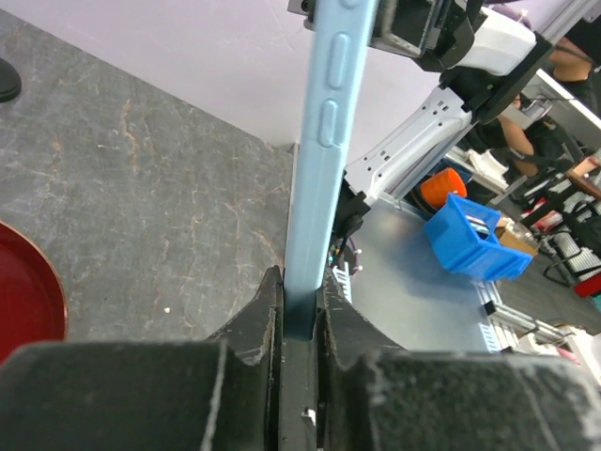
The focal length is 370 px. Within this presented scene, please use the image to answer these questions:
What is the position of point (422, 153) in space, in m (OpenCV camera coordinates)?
(0.170, -0.108, 0.539)

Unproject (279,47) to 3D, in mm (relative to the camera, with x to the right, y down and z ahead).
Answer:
(-52, -352, 718)

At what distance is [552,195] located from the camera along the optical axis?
140.26 inches

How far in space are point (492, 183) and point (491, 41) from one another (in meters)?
1.15

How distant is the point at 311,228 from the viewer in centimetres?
10.4

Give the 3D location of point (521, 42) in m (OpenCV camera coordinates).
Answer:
(0.250, -0.214, 0.422)

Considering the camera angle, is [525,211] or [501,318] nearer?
[501,318]

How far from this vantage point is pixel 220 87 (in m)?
0.77

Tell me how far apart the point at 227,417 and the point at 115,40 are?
0.84 metres

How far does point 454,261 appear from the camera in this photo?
0.82m

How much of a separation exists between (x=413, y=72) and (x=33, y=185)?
0.69m

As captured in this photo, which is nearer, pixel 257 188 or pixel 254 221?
pixel 254 221

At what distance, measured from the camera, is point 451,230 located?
2.747ft

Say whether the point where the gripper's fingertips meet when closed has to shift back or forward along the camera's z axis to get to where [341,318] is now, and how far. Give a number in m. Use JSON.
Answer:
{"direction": "back", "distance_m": 0.059}

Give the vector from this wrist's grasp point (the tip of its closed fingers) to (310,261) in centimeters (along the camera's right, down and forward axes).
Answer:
(0.3, -0.8, -3.9)

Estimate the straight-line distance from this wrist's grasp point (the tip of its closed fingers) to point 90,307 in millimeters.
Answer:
352

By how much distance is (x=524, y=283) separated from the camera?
306.4cm

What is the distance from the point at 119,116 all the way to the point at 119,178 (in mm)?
151

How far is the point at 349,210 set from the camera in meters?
0.56

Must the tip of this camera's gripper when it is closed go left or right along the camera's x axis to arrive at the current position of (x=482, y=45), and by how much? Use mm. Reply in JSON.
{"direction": "right", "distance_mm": 188}

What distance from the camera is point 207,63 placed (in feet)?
2.41

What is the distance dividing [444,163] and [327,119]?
98.7 centimetres

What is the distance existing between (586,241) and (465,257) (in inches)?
135.83

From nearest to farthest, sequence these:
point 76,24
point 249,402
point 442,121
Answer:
point 249,402 < point 442,121 < point 76,24

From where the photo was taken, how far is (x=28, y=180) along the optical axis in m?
0.46

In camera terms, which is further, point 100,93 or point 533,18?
point 533,18

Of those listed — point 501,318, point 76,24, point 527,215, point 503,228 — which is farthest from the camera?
point 527,215
